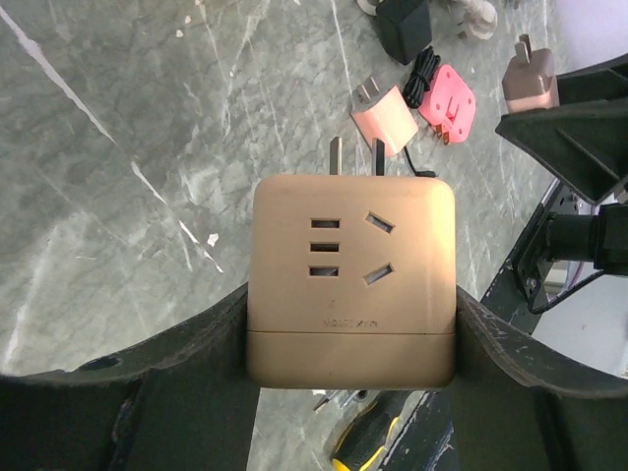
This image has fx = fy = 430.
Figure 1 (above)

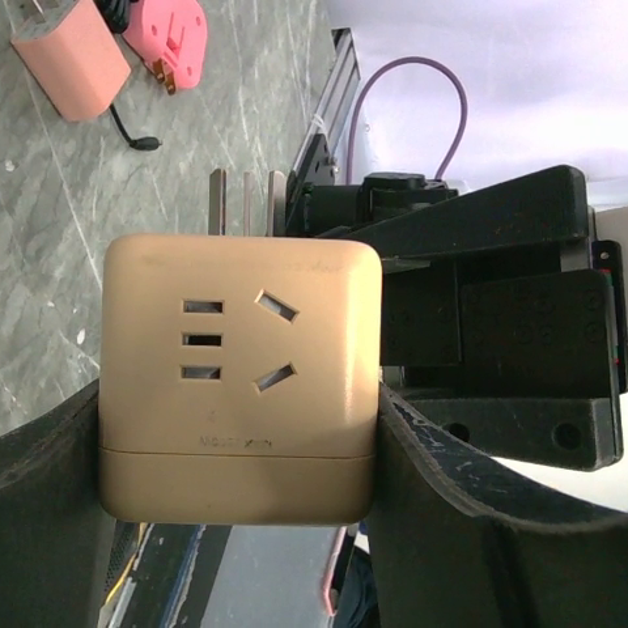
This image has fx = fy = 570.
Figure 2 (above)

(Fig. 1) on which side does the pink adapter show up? Right.
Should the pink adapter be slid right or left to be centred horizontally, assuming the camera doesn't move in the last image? Right.
